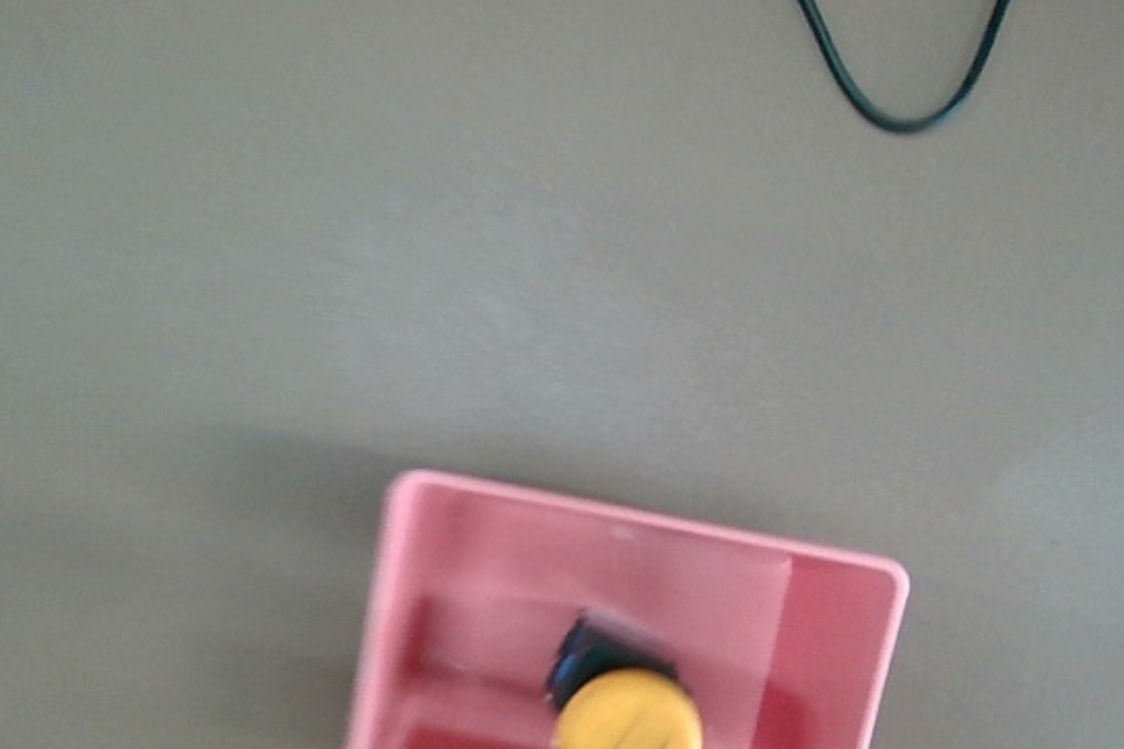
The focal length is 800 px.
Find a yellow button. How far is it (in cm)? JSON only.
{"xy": [630, 727], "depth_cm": 21.1}
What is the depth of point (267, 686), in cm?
29.5
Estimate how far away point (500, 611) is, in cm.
29.0
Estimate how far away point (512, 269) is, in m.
0.278
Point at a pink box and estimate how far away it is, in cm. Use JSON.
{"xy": [776, 628], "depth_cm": 28.9}
